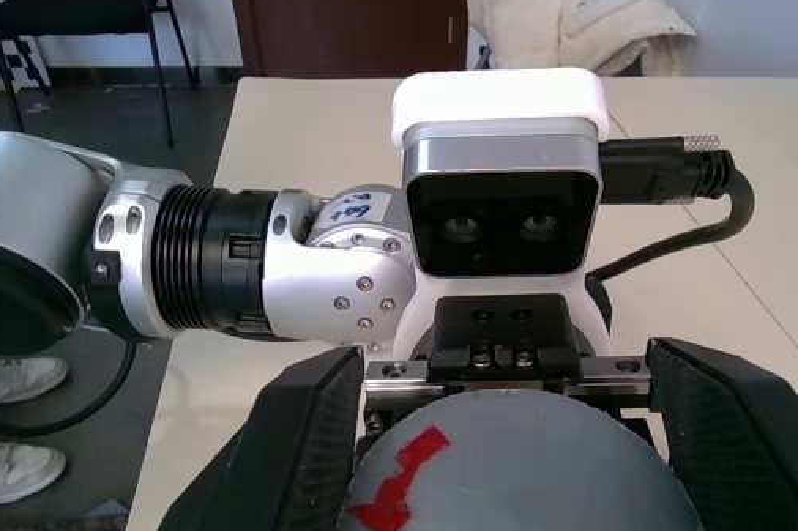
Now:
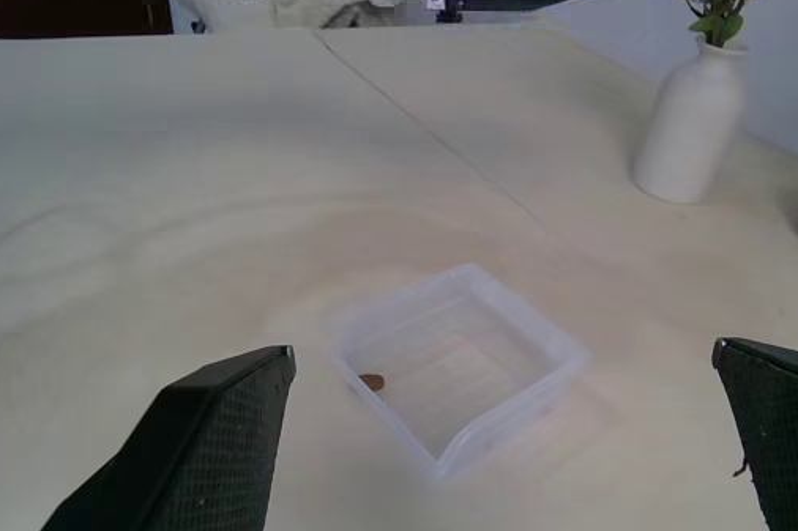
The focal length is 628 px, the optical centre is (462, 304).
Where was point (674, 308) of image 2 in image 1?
out of view
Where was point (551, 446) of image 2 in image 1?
out of view
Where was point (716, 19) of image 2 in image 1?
out of view
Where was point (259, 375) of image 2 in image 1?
on the gripper
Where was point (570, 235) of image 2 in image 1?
out of view
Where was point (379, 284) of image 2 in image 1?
hidden
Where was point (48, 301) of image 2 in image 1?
[238, 396]
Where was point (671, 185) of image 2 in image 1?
out of view
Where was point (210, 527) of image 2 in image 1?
on the gripper
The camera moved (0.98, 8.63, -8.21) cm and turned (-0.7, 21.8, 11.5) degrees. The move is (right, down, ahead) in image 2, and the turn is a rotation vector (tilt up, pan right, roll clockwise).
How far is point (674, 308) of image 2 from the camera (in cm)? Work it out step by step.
Same point in image 1: out of view, so can't triangulate
Estimated depth: about 45.1 cm
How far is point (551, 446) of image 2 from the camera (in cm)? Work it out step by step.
Same point in image 1: out of view, so can't triangulate
Estimated depth: about 33.6 cm
